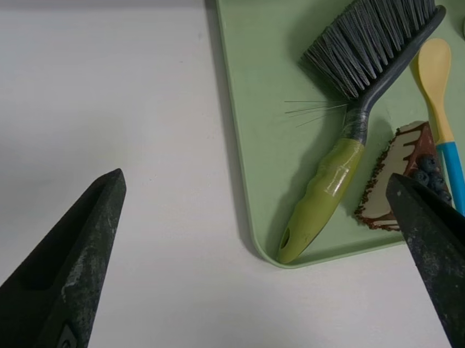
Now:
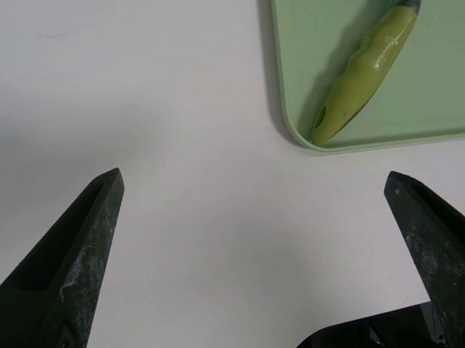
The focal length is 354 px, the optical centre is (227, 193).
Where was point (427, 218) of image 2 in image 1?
on the gripper
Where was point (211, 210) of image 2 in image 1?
[186, 329]
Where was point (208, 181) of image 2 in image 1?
[182, 303]
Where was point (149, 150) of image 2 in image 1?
[126, 278]
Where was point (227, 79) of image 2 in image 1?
[198, 207]
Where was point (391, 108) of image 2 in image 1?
[349, 220]
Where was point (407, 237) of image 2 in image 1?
on the gripper
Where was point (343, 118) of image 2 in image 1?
[304, 242]
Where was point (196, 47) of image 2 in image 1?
[169, 180]
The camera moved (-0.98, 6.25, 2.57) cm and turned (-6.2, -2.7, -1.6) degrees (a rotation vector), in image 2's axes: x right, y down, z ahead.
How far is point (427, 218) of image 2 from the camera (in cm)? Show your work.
Same point in image 1: it moves with the camera, so can't triangulate
Depth by eye ≈ 9.4 cm
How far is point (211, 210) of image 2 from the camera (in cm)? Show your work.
Same point in image 1: (186, 329)
Lens distortion: small
Corrected for the turn = (186, 329) rotated by (6.2, 2.7, 1.6) degrees = (201, 285)
Disparity in y = 285 - 210 = 75 px
Pixels from centre = 285 - 193 = 92 px
Depth = (focal length * move down - pixels from centre * move ahead) / disparity = (354 * 6.25 - 92 * 2.57) / 75 = (2212.5 - 236.44) / 75 = 1976.06 / 75 = 26.3 cm
